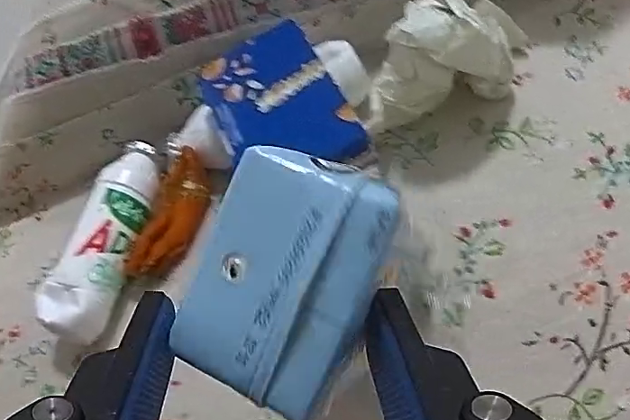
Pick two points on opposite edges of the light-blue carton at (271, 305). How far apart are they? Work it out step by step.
Actual span ≈ 4.8 cm
Edge pixels: (230, 387), (343, 165)
Span in the image = √((343 - 230)² + (387 - 165)²) = 249 px
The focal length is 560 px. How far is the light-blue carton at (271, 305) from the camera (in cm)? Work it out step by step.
Depth = focal length × actual span / span in the image = 560 × 4.8 / 249 = 10.8 cm
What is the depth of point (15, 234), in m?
0.352
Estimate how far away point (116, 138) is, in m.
0.334
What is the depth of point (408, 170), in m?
0.261
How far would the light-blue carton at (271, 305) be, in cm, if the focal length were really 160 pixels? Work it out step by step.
Depth = focal length × actual span / span in the image = 160 × 4.8 / 249 = 3.1 cm
